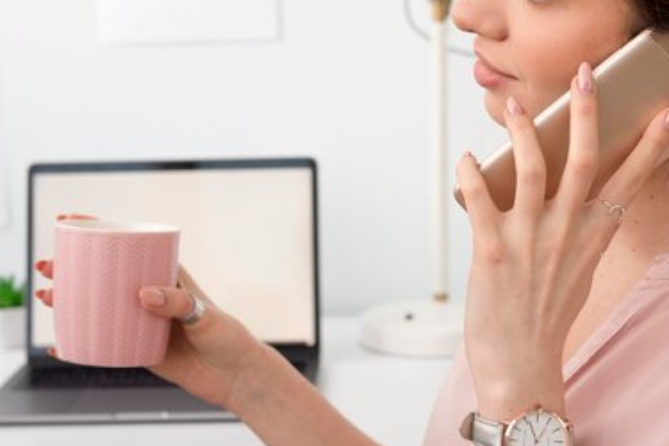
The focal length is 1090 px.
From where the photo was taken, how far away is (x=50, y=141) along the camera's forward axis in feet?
5.29

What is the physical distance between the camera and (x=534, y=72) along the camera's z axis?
2.43ft

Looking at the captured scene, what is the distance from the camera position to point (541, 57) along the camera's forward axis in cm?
74

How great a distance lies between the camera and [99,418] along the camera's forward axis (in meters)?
1.16

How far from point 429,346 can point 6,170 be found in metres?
0.69

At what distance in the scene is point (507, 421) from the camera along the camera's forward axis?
66 cm

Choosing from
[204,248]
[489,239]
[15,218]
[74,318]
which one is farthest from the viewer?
[15,218]

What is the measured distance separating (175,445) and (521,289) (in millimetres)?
548

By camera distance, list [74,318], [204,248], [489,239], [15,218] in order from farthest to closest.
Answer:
1. [15,218]
2. [204,248]
3. [74,318]
4. [489,239]

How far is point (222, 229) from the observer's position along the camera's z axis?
1.39 meters

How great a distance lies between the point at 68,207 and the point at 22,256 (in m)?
0.27

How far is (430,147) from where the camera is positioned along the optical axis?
1.49 m

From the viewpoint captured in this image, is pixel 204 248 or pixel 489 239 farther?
pixel 204 248

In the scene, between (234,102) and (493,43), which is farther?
(234,102)

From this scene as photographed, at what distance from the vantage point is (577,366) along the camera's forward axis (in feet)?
2.53

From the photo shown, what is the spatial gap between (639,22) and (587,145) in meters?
0.12

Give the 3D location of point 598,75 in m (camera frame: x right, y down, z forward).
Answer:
(0.17, -0.09, 0.69)

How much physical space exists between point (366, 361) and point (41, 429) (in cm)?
40

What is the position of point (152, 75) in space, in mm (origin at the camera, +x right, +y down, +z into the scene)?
(-262, -213, 1580)

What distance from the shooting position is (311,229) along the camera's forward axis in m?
1.39

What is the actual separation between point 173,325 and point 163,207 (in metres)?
0.53

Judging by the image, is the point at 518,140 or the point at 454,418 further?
the point at 454,418

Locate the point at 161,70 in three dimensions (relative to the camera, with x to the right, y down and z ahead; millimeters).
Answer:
(-249, -220, 1577)
